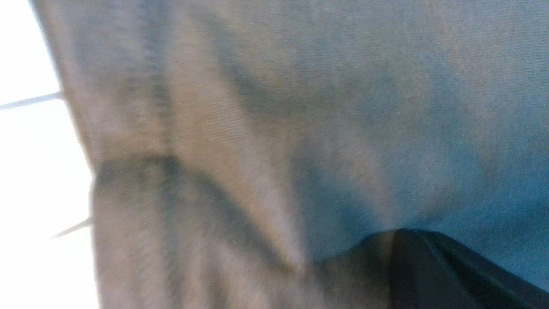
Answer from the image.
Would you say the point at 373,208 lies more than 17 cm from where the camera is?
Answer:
Nope.
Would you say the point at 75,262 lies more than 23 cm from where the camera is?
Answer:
Nope.
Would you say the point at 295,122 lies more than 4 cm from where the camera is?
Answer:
Yep.
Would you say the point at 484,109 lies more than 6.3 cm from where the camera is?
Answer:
Yep.
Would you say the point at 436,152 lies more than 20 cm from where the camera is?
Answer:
Nope.
